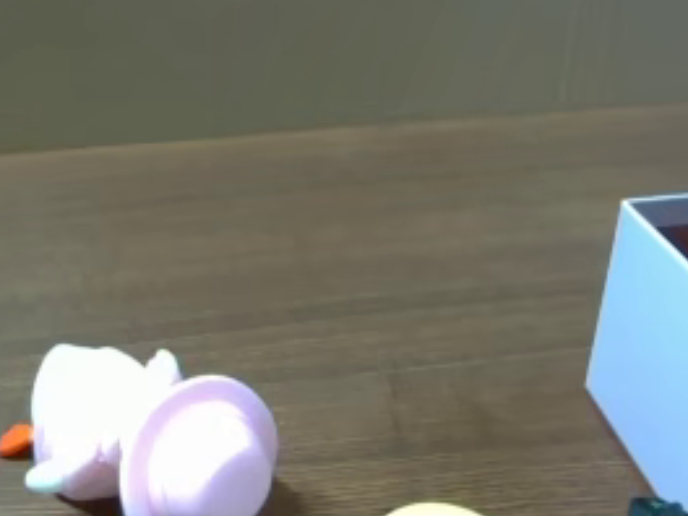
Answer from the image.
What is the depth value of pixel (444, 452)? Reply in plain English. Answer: The distance from the camera to pixel (444, 452) is 35.0 cm.
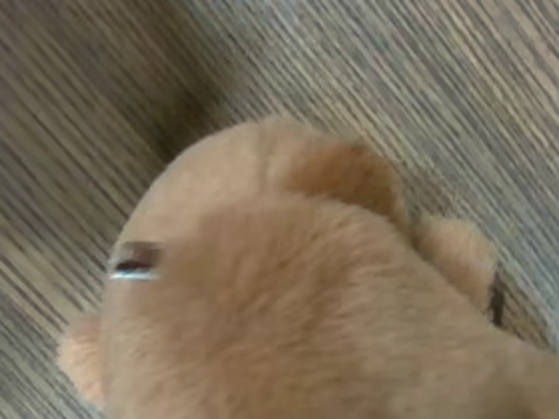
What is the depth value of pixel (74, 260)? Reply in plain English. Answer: The distance from the camera to pixel (74, 260) is 16.1 cm.
